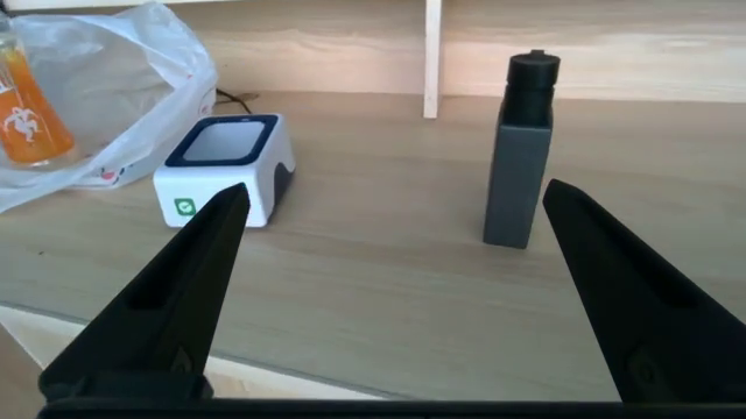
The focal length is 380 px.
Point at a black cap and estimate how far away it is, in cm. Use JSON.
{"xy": [533, 71], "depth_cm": 23.6}
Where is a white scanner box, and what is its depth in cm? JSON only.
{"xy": [225, 169], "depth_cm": 31.8}
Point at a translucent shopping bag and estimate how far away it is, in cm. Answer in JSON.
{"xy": [128, 70], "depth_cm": 57.0}
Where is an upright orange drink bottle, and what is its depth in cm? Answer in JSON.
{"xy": [23, 105], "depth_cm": 43.5}
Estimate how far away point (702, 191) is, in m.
0.349
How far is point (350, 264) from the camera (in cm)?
30.3
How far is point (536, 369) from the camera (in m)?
0.223
